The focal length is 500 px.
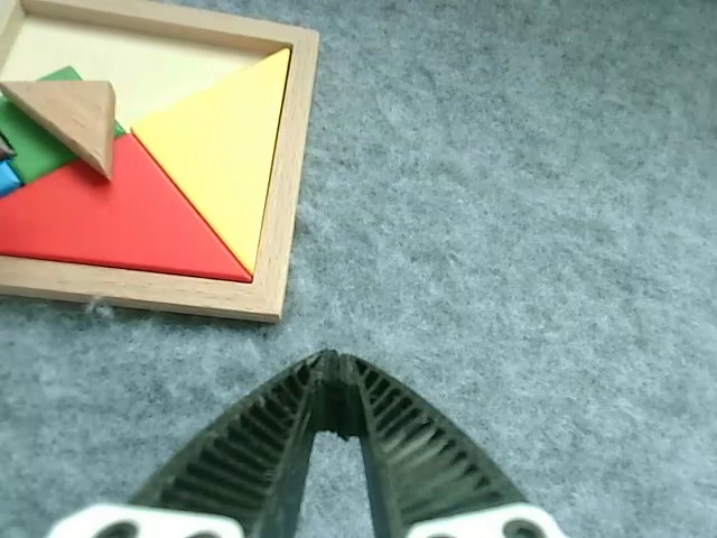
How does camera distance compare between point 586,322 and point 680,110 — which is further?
point 680,110

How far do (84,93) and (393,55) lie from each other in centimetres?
12.2

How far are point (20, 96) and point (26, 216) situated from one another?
4.0cm

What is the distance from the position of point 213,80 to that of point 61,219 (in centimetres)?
7.8

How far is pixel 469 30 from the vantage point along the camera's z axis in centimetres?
23.4

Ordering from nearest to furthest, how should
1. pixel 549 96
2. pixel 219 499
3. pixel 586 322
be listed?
pixel 219 499 < pixel 586 322 < pixel 549 96

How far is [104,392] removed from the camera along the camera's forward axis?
5.85 inches

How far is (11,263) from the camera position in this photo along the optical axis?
150mm

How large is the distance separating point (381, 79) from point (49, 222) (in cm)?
13.5

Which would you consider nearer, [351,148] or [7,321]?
[7,321]

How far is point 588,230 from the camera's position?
201 mm

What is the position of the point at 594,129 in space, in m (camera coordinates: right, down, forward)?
(0.097, -0.061, 0.222)

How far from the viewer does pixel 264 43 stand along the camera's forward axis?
0.656ft

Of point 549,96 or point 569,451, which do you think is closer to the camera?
point 569,451

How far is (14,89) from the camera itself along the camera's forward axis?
0.161 metres

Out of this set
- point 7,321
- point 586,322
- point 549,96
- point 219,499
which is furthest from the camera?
point 549,96

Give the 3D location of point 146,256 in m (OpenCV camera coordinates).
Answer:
(-0.070, -0.004, 0.157)

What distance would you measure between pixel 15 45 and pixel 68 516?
6.53 inches

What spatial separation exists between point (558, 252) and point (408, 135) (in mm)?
75

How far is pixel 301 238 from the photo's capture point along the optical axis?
0.178 metres

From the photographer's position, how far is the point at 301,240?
178mm

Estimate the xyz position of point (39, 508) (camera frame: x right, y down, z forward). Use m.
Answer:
(-0.089, 0.064, 0.135)

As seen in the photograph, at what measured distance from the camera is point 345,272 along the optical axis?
0.176m
